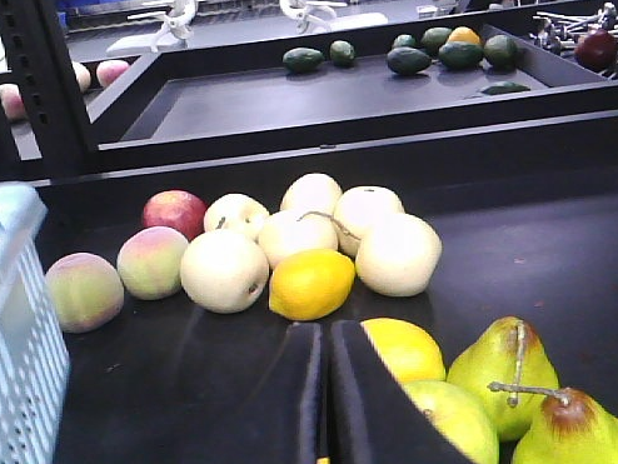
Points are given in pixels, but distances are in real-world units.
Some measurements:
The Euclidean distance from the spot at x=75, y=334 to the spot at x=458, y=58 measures 101.9 centimeters.
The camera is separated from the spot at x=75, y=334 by 63.3 centimeters.
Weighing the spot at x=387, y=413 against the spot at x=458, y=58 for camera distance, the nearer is the spot at x=387, y=413.
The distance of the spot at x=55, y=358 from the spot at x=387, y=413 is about 43.9 centimeters.
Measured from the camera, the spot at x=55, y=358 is 47.0 centimeters away.
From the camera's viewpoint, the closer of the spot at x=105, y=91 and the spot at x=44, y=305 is the spot at x=44, y=305.
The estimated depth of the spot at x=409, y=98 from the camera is 121.3 centimeters.
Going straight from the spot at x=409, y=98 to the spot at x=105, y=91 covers 61.5 centimeters.
